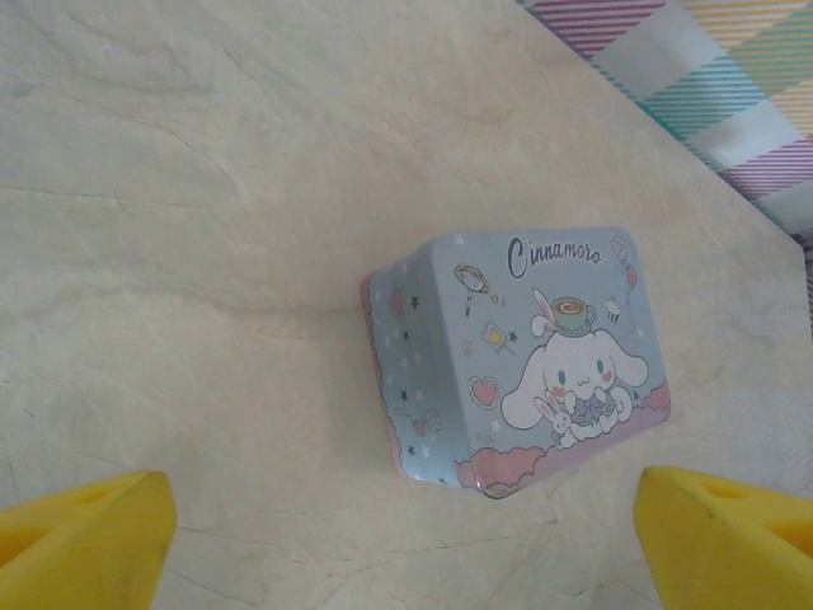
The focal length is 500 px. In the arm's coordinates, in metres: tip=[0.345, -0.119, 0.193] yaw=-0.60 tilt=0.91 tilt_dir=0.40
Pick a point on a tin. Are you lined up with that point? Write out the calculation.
Tin: pixel (521, 355)
Where the gripper would land if lowered straight down: (190, 466)
Error right in the picture ~ 0.137 m
Error up in the picture ~ 0.054 m
Picture right, in the arm's axes = (cos(yaw), sin(yaw)) = (cos(-0.60), sin(-0.60)) = (0.825, -0.565)
Picture up, in the arm's axes = (-sin(yaw), cos(yaw)) = (0.565, 0.825)
Move = error right * picture right + error up * picture up = 0.137 * (0.825, -0.565) + 0.054 * (0.565, 0.825) = (0.144, -0.033) m
New position = tip + move = (0.345, -0.119) + (0.144, -0.033) = (0.489, -0.152) m
Length of the move = sqrt(0.144**2 + (-0.033)**2) = 0.148 m
Lined up (within 0.02 m)? 0.148 >= 0.02, so no
